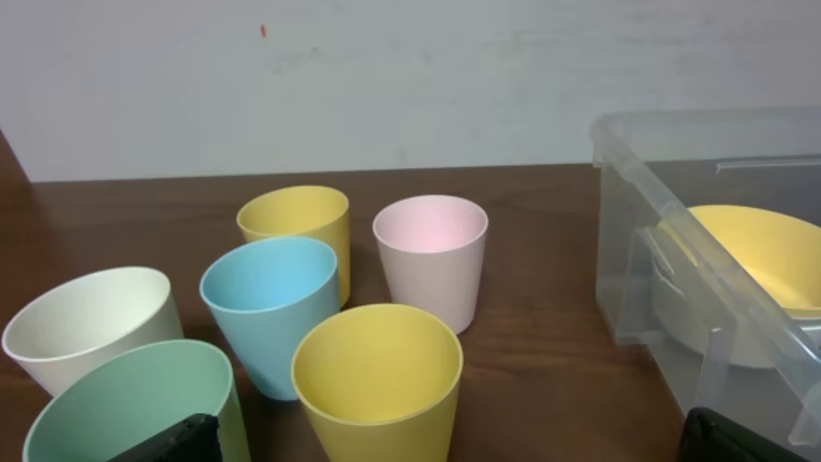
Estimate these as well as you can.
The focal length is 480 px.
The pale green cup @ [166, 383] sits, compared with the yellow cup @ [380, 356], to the left in the photo.
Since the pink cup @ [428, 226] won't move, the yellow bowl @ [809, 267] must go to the left in the image to meet it.
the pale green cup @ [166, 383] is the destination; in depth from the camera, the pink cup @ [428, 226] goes closer
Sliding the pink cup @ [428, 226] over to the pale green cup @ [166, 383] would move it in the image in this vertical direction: down.
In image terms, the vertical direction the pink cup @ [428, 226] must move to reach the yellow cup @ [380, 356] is down.
